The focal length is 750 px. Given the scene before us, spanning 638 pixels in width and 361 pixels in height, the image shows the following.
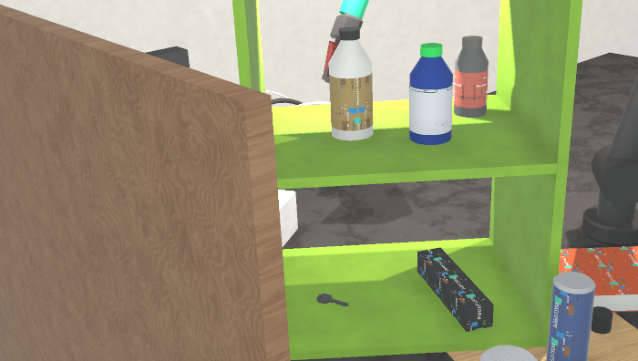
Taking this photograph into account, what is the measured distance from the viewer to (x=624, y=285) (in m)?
1.167

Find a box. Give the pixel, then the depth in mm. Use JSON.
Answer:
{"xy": [455, 290], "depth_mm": 1134}

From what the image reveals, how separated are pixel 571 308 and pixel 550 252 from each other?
0.269ft

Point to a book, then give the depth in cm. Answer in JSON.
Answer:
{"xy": [632, 276], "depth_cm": 119.0}

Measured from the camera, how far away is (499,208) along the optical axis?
1.283 meters

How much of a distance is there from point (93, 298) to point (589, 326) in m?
0.637

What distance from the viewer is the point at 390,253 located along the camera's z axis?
4.351 ft

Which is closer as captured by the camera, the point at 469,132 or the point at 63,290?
the point at 63,290

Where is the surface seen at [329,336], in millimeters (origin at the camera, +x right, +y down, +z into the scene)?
(15, 230, 1105)

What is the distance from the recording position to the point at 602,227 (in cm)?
134.5

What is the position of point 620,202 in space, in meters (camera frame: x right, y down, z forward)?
(0.527, 0.039, 1.321)

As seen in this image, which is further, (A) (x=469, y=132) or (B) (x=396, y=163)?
(A) (x=469, y=132)

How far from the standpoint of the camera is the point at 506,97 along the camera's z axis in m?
1.196

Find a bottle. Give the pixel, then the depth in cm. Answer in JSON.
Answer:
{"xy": [351, 88], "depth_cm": 105.6}

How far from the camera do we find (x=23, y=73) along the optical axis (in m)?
0.780

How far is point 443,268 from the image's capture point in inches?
47.03

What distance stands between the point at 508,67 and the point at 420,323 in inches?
16.53

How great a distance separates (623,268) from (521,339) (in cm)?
25.5

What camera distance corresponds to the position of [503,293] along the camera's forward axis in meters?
1.191

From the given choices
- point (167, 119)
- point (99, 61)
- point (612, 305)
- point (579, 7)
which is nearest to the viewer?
point (167, 119)

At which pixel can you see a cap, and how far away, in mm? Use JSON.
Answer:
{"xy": [601, 320], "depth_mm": 1099}
